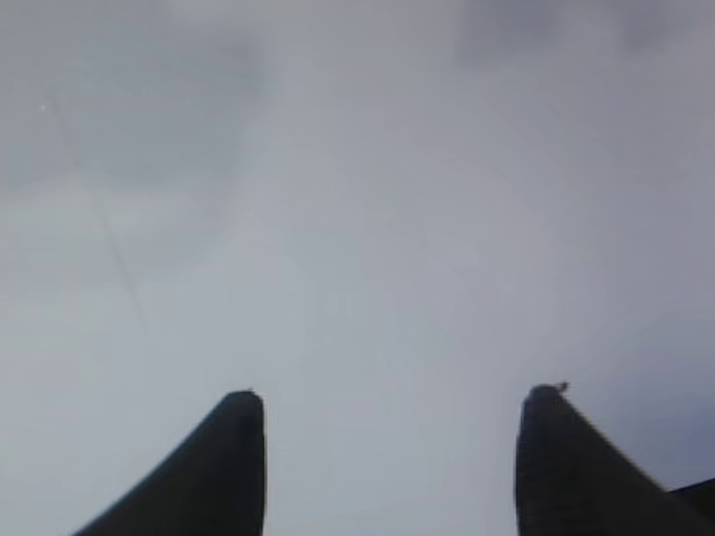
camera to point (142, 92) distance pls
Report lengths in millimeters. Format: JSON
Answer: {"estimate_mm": 230}
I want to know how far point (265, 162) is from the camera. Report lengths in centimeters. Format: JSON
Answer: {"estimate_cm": 24}
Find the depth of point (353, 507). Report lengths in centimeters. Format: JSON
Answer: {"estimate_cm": 27}
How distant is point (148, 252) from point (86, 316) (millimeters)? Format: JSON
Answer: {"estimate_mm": 28}
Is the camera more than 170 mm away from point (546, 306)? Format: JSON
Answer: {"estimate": true}
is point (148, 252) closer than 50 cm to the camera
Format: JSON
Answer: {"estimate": true}
